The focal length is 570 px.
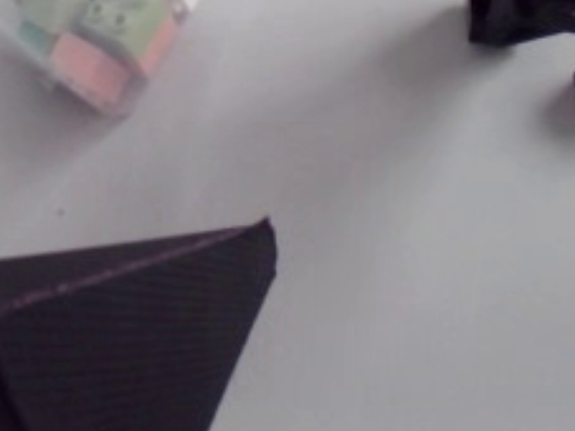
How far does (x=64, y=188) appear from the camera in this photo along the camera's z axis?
0.952 ft

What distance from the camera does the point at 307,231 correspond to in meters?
0.26

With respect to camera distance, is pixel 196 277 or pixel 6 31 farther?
pixel 6 31

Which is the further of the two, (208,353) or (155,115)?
(155,115)

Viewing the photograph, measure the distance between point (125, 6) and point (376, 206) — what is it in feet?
0.48

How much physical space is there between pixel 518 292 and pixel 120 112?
209 mm

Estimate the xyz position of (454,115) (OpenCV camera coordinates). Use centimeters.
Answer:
(7.7, -4.6, 25.6)

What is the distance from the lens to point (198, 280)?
0.09 metres

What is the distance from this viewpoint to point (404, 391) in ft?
0.76

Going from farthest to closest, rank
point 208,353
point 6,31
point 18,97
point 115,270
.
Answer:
point 18,97 → point 6,31 → point 208,353 → point 115,270

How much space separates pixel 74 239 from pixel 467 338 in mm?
192

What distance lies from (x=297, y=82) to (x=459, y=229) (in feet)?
0.35

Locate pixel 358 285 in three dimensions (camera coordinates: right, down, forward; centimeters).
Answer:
(2.9, 3.0, 24.6)

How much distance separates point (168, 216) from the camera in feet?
0.90

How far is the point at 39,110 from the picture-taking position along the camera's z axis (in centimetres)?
30.8

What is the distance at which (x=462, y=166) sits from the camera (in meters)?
0.25

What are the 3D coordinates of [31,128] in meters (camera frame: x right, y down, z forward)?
(-0.149, -0.041, 0.306)

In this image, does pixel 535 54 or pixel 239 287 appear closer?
pixel 239 287

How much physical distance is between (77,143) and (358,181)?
0.15 m

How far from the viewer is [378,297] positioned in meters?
0.24

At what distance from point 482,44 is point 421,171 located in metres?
0.07

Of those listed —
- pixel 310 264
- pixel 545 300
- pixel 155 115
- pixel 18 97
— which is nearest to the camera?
pixel 545 300

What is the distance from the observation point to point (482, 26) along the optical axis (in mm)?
247
